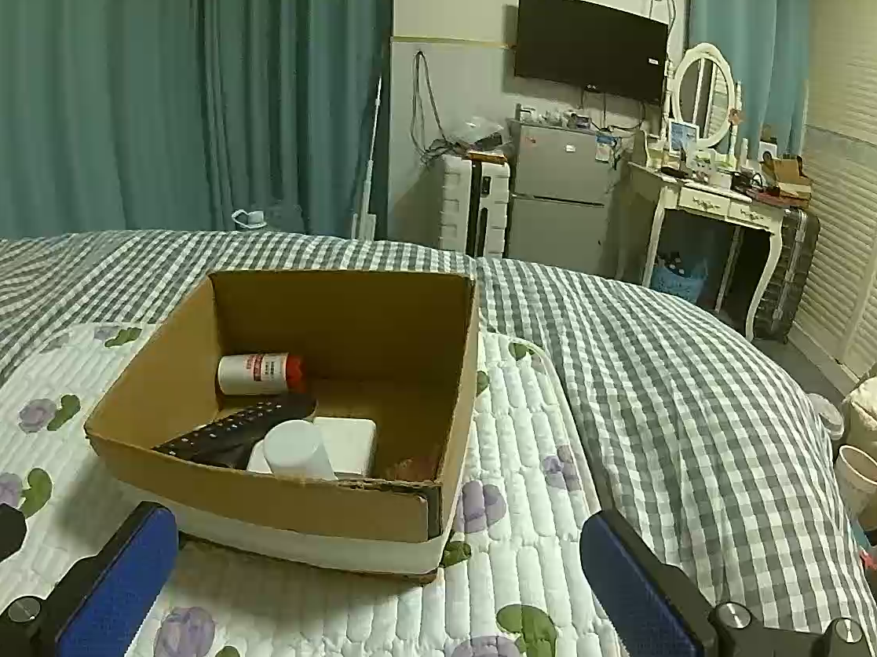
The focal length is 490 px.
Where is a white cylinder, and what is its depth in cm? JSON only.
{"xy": [296, 449], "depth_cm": 25.0}
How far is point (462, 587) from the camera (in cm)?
27.5
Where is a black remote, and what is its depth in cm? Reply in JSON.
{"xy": [232, 430], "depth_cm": 35.3}
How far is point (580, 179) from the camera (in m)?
1.78
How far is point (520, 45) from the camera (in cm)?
176.7
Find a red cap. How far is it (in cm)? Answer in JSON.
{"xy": [295, 374], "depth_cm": 40.3}
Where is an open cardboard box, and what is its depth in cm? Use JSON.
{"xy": [302, 509], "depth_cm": 24.0}
